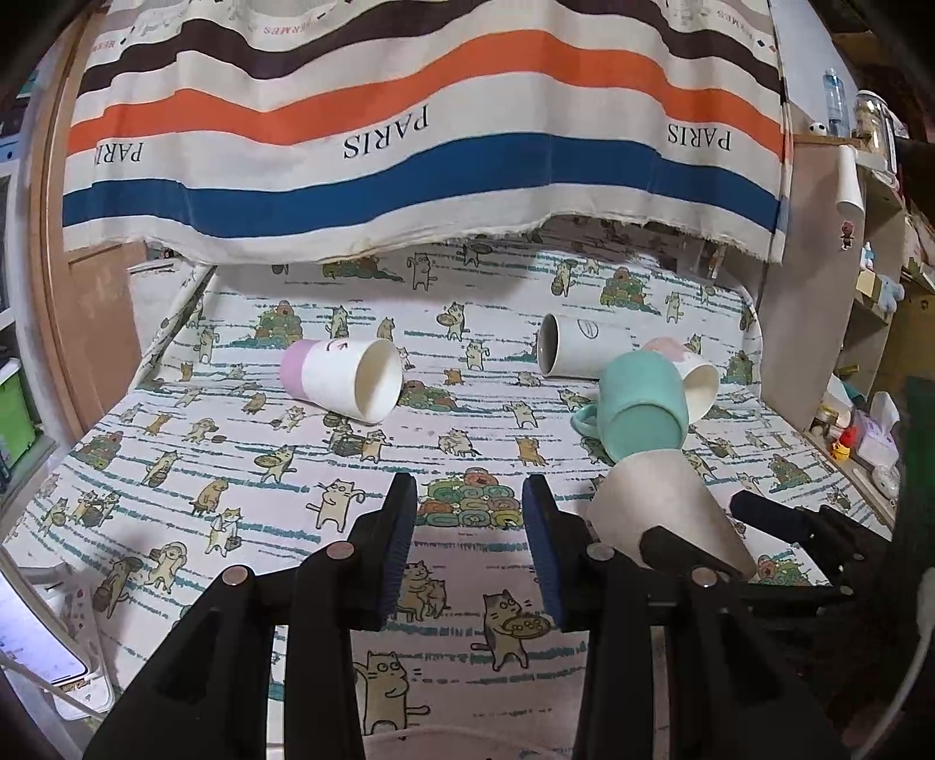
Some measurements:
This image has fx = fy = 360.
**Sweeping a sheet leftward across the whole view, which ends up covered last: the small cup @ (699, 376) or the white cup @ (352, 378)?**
the white cup

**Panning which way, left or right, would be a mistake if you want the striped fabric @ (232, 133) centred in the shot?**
right

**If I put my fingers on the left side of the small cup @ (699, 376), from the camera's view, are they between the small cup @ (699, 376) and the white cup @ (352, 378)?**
yes

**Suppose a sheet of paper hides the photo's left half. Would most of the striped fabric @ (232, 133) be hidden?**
yes

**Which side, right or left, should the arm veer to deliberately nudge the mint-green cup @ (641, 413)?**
right

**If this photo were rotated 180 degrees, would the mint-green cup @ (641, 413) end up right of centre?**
no

